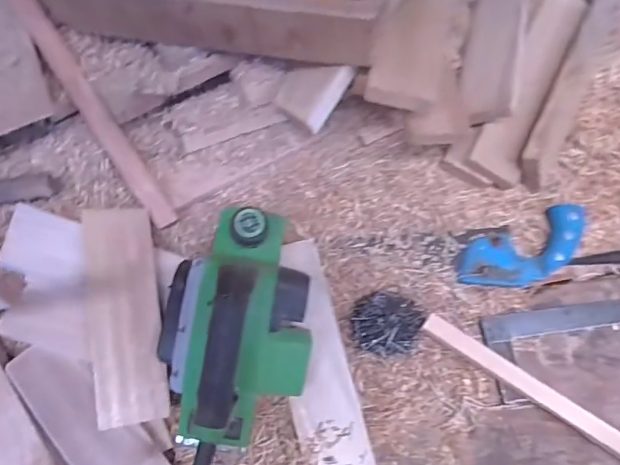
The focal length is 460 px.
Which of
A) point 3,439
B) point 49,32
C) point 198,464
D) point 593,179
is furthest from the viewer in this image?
point 593,179

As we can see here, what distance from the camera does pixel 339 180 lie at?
605 millimetres

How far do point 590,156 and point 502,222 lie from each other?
165mm

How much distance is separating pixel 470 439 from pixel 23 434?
1.594 ft

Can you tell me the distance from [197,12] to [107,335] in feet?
1.145

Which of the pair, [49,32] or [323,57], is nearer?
[323,57]

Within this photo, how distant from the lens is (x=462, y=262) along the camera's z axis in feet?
1.923

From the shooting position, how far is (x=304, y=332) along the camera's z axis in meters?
0.465

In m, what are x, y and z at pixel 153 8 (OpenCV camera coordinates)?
(-0.167, -0.236, 0.493)

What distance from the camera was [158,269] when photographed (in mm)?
519

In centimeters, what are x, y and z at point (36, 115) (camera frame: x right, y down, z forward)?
(-30.5, -12.9, 50.3)

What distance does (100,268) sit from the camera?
486 mm

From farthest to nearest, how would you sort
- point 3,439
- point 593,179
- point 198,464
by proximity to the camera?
point 593,179, point 3,439, point 198,464

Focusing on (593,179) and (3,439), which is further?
(593,179)

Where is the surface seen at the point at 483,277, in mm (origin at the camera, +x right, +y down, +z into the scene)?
(215, 58, 574)

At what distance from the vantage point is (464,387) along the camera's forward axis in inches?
20.63

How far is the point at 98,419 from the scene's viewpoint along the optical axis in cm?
43.9

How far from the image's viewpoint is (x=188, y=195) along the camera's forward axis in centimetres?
55.9

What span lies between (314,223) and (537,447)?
0.362 m

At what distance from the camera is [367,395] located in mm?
514

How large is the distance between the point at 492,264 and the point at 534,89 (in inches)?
9.21

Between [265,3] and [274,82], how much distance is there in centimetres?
11.9
